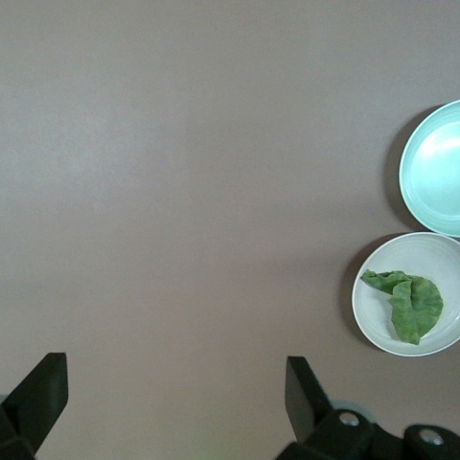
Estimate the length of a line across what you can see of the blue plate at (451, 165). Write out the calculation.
Physical size ≈ 19.1 cm
Edges: (451, 103), (451, 236)
Size in pixels = 236 - 103 = 133 px
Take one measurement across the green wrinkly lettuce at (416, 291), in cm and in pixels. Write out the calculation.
Physical size ≈ 6.8 cm
Edges: (392, 307), (431, 282)
Size in pixels = √((431 - 392)² + (307 - 282)²) = 46 px
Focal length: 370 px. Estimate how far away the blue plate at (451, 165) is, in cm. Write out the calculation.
Depth = focal length × physical size / size in pixels = 370 × 19.1 / 133 = 53.1 cm
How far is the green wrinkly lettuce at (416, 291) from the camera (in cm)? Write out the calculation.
Depth = focal length × physical size / size in pixels = 370 × 6.8 / 46 = 54.7 cm
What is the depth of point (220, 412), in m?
0.625
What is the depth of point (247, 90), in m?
0.540
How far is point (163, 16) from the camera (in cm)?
52.7
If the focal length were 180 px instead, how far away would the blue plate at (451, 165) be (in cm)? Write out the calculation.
Depth = focal length × physical size / size in pixels = 180 × 19.1 / 133 = 25.8 cm
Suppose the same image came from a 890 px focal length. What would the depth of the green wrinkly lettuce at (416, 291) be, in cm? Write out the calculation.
Depth = focal length × physical size / size in pixels = 890 × 6.8 / 46 = 131.6 cm
